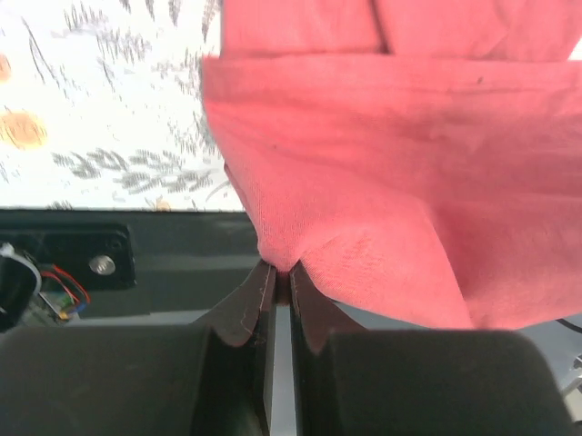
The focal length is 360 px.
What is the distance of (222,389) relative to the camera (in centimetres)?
5.1

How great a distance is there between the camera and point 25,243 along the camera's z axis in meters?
0.274

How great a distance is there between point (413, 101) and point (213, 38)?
0.140 metres

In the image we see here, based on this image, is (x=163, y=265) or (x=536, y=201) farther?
(x=163, y=265)

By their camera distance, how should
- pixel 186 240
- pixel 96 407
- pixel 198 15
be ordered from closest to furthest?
pixel 96 407 → pixel 198 15 → pixel 186 240

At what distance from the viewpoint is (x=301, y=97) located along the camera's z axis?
0.234 m

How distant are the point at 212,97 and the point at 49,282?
215 millimetres

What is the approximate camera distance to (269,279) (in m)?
0.118

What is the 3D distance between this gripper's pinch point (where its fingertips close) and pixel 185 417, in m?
0.112

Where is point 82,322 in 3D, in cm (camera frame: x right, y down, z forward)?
(-19.7, 9.8, 34.5)

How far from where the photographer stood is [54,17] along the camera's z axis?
0.196 meters

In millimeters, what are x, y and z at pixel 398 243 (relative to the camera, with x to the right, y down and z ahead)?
(60, 12, 187)

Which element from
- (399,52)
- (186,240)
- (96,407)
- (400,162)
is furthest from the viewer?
(186,240)

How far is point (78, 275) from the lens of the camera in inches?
12.01

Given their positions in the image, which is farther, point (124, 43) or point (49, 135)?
point (49, 135)

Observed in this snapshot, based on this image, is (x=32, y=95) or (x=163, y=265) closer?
(x=32, y=95)

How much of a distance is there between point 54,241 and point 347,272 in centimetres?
23.8

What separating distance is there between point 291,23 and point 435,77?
10.5cm

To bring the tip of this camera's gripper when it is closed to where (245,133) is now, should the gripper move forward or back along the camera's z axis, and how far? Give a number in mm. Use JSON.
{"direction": "forward", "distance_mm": 78}

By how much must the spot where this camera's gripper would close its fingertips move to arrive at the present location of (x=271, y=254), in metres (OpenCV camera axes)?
(-0.004, -0.005, -0.008)

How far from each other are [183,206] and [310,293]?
0.210m

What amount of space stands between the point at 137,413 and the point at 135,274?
1.043 feet

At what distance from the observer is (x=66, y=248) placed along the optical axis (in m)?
0.287

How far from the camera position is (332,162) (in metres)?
0.238

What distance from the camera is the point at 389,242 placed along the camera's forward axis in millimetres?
185

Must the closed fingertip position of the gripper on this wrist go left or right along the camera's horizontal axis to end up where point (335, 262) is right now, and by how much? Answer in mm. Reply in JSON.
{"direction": "right", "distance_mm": 27}

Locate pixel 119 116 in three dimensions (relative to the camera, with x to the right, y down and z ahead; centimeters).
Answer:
(-10.9, -7.0, 23.5)
